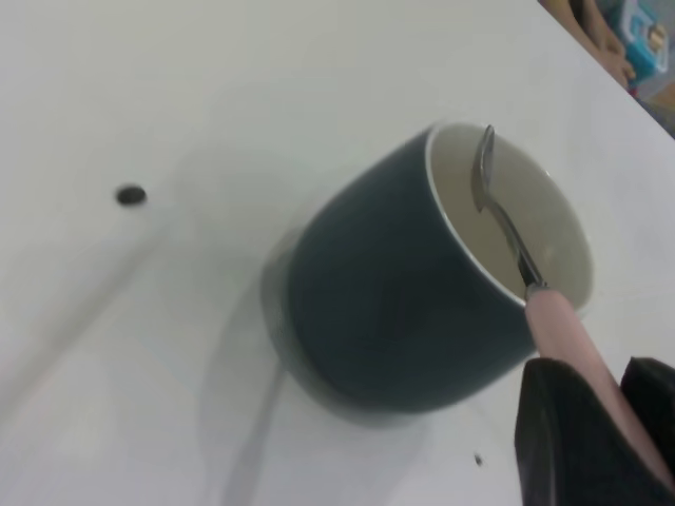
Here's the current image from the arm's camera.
Input: the depth at the surface at (3, 85)?
Output: 23.8 centimeters or so.
Input: the depth at the surface at (234, 222)?
Output: 26.9 centimeters or so.
Input: the depth at the surface at (577, 263)?
Output: 22.5 centimeters or so.
Input: the depth at the surface at (98, 411)?
Output: 19.8 centimeters or so.
Input: the depth at the surface at (495, 186)?
Output: 24.1 centimeters or so.
Input: the depth at the surface at (173, 382)?
Output: 21.7 centimeters or so.
Input: I need to know: is the surface at (27, 288) over 9 centimeters from the camera?
Output: yes
Input: How far off is the surface at (577, 263) from the surface at (234, 222)?
Output: It comes to 13.5 centimeters.
